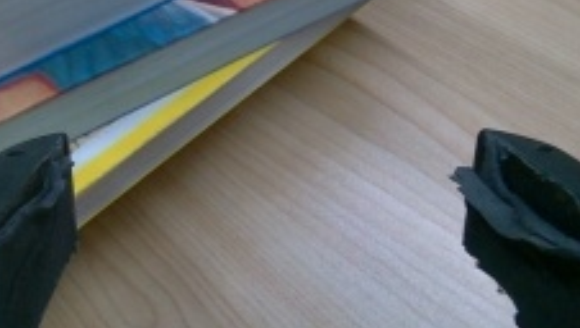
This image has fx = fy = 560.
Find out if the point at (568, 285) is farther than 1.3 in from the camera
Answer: Yep.
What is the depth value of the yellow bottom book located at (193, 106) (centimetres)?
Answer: It's 14.7 cm away.
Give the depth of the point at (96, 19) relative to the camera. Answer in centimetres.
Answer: Maybe 13.1 cm.
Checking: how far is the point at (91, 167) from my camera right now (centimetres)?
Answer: The depth is 13.4 cm.
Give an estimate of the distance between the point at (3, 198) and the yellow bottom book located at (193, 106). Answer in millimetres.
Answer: Roughly 79 mm.
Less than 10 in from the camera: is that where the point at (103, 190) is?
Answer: Yep.
